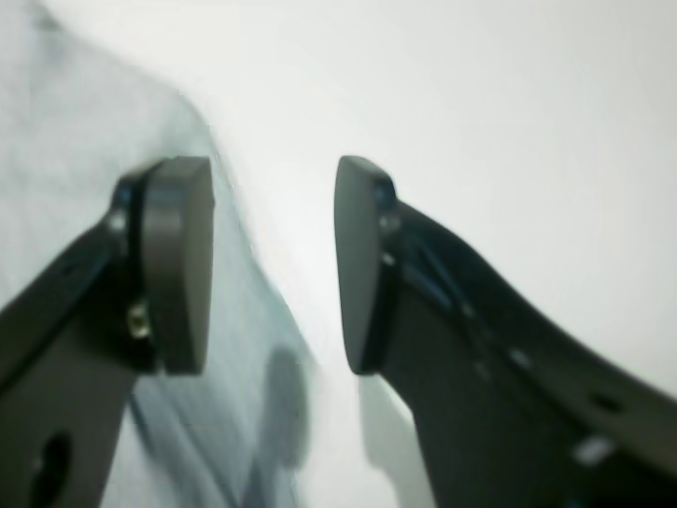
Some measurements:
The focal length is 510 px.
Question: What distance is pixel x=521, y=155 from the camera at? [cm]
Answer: 27.3 cm

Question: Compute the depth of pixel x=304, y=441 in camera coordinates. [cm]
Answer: 24.3 cm

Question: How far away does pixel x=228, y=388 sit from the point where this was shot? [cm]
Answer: 24.8 cm

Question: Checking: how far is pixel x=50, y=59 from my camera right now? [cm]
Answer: 29.1 cm

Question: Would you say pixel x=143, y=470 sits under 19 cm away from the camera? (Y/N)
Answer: N

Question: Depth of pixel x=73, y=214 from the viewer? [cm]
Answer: 26.8 cm

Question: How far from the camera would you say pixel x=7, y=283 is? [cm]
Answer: 25.9 cm

